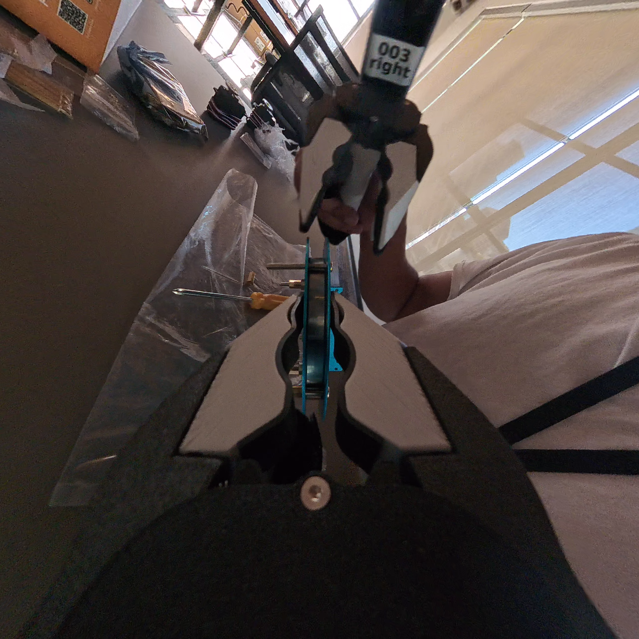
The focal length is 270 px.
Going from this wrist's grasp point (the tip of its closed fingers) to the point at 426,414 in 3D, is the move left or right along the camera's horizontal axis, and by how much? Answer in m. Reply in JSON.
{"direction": "right", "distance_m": 0.028}

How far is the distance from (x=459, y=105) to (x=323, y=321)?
4.319 metres

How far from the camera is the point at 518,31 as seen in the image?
3006 millimetres

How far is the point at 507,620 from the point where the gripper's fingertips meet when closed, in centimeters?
13.1

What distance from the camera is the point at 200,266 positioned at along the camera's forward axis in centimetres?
23.7

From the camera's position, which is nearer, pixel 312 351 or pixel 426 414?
pixel 426 414

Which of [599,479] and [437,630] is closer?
[437,630]

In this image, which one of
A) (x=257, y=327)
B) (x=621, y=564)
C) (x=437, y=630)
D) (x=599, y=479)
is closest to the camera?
(x=437, y=630)

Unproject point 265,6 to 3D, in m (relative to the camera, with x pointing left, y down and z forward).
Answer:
(0.338, -1.955, 1.676)

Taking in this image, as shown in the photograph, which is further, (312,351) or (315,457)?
(315,457)

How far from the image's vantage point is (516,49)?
9.501 feet

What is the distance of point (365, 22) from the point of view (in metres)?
4.152

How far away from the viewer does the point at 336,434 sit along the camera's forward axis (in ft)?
0.262

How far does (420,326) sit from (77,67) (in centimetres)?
43.3

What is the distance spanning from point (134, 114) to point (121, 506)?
354mm

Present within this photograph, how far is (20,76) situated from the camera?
7.45 inches

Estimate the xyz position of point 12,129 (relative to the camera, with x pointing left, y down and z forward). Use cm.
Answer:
(19.8, -12.2, 17.3)

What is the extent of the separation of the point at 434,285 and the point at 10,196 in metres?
0.446

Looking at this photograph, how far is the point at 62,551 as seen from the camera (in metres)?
0.109

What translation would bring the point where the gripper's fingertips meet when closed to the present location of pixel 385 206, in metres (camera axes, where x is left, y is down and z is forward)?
(-0.042, -0.057, 0.017)

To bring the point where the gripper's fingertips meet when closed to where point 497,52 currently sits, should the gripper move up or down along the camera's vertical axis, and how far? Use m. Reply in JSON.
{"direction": "up", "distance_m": 3.102}

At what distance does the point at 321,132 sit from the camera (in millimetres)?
191

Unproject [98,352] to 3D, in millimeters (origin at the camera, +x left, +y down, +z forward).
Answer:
(125, 18, 151)

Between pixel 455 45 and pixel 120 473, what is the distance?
5.954m

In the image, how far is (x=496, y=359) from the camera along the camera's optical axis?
0.270m

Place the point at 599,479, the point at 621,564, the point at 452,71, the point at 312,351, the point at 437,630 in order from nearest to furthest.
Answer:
the point at 437,630 → the point at 312,351 → the point at 621,564 → the point at 599,479 → the point at 452,71

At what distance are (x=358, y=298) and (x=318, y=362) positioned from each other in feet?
1.115
